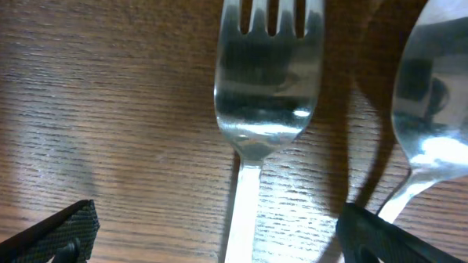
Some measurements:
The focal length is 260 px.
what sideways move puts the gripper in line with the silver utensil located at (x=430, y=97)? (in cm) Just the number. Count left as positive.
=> -6
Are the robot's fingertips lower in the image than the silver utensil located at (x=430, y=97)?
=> yes
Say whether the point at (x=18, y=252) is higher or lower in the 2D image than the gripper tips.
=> lower
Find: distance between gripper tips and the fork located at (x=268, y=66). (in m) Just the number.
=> 0.06
